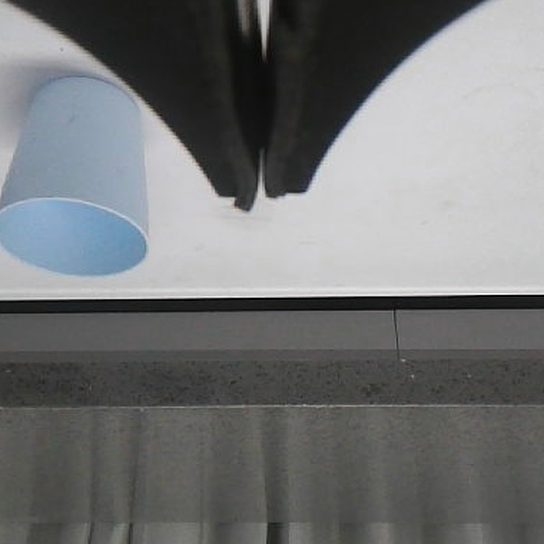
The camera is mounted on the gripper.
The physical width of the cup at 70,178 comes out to 6.7 cm.
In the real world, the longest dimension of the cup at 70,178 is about 10.4 cm.
